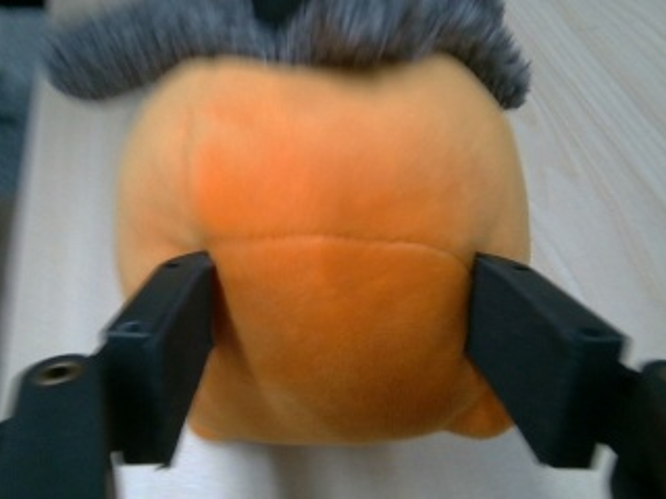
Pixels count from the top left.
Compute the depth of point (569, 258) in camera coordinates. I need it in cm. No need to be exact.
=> 20 centimetres
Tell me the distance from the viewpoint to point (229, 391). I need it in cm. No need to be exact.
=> 10 centimetres
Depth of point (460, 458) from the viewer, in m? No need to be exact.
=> 0.16 metres
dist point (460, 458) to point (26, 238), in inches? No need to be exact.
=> 8 inches
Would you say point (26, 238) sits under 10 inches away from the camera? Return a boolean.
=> true
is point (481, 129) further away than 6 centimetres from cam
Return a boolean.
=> true
